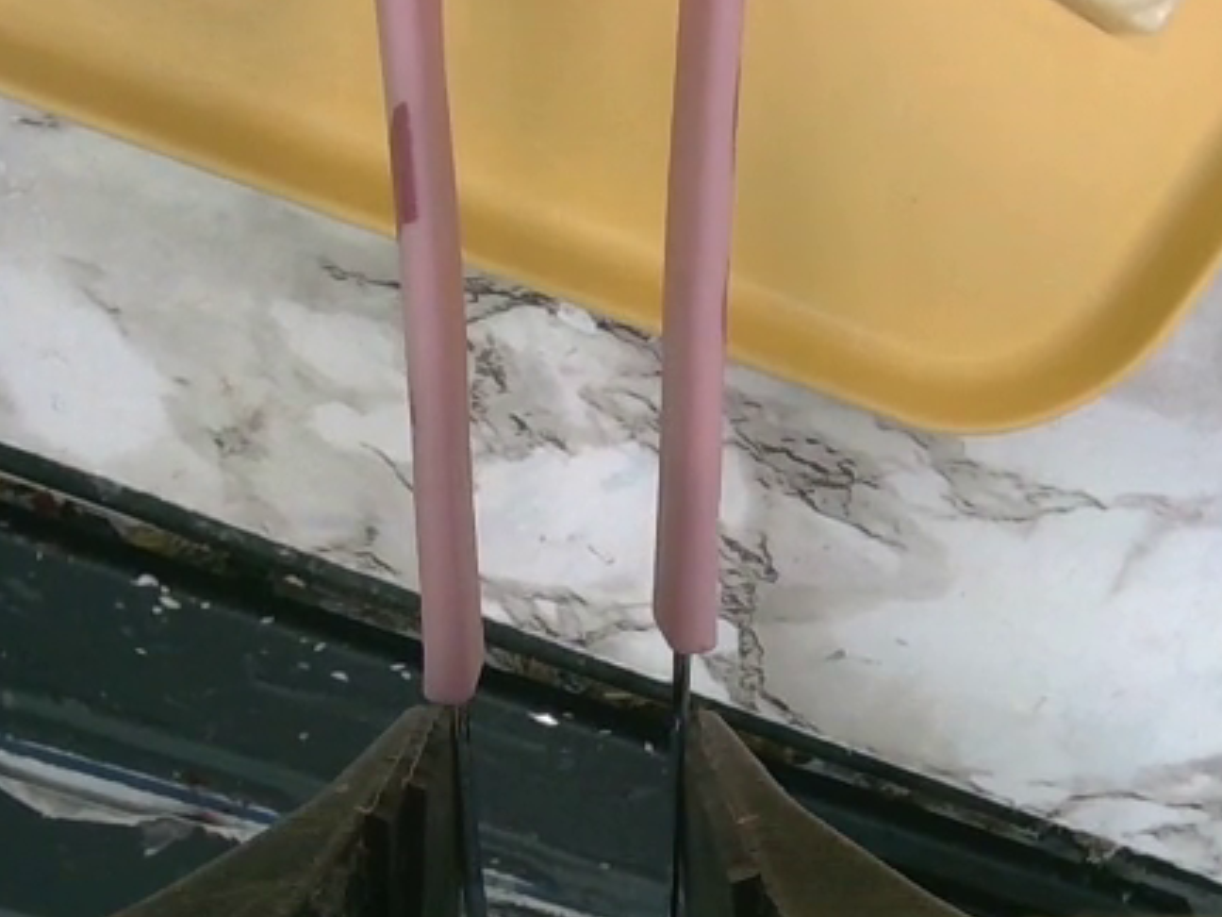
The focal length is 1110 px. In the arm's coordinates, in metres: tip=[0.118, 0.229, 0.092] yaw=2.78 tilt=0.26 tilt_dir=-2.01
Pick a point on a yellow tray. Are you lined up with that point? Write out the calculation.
Yellow tray: at (994, 188)
Spot straight below the gripper: (572, 449)
Gap right in the image ~ 0.072 m
Gap up in the image ~ 0.050 m
Image right, in the arm's axes = (cos(yaw), sin(yaw)) = (cos(2.78), sin(2.78)) = (-0.935, 0.354)
Image up, in the arm's axes = (-sin(yaw), cos(yaw)) = (-0.354, -0.935)
Move = gap right * image right + gap up * image up = 0.072 * (-0.935, 0.354) + 0.050 * (-0.354, -0.935) = (-0.085, -0.021) m
Target = tip + move = (0.118, 0.229) + (-0.085, -0.021) = (0.033, 0.208) m
Length of the move = sqrt((-0.085)**2 + (-0.021)**2) = 0.088 m
Lined up (within 0.02 m)? 0.088 >= 0.02, so no
